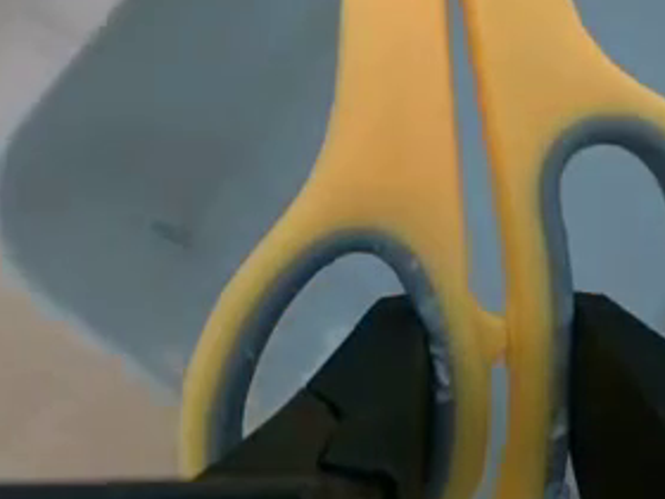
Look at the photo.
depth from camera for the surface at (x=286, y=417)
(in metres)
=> 0.071 metres
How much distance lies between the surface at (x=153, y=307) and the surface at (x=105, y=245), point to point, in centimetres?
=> 2.5 centimetres
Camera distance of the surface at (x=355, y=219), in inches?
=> 3.6 inches
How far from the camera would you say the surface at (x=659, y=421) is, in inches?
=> 2.6 inches
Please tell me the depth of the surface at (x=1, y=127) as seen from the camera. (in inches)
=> 9.5 inches
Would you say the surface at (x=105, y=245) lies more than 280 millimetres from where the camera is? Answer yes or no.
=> no
